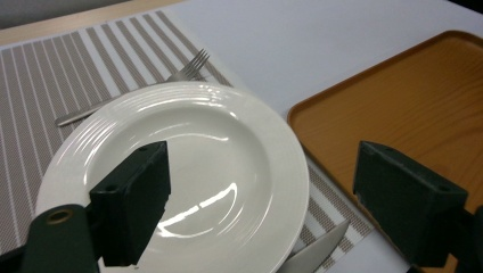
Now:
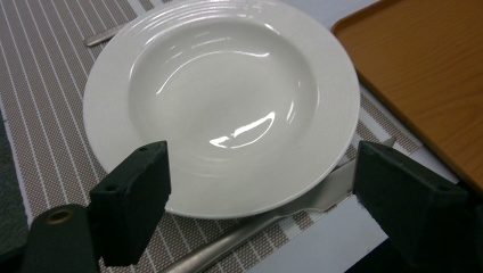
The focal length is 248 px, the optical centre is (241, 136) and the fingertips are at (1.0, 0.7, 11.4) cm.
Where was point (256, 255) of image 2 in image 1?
out of view
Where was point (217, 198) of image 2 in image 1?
out of view
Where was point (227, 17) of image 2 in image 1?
[192, 103]
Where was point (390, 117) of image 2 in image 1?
[343, 199]
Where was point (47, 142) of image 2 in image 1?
out of view
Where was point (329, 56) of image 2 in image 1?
[281, 142]
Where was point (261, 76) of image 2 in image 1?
[222, 160]
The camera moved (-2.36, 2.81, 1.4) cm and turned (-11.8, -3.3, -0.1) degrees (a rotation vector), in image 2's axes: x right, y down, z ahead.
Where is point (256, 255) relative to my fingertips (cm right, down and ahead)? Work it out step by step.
In image 1: out of view, so can't triangulate
Depth ≈ 17.3 cm
Right of the camera = (x − centre x) × depth / focal length = (256 − 241) × 17.3 / 248 = 1.0 cm
Down from the camera = (y − centre y) × depth / focal length = (255 − 136) × 17.3 / 248 = 8.3 cm
From the fingertips = (right, down, depth) − fingertips = (1.0, 8.3, 17.3) − (1.0, 0.7, 11.4) = (0.0, 7.6, 5.9) cm
Between the fingers? no
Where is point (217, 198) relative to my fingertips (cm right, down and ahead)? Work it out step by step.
In image 1: out of view, so can't triangulate
Depth ≈ 16.0 cm
Right of the camera = (x − centre x) × depth / focal length = (217 − 241) × 16.0 / 248 = -1.5 cm
Down from the camera = (y − centre y) × depth / focal length = (198 − 136) × 16.0 / 248 = 4.0 cm
From the fingertips = (right, down, depth) − fingertips = (-1.5, 4.0, 16.0) − (1.0, 0.7, 11.4) = (-2.5, 3.3, 4.6) cm
Between the fingers? no
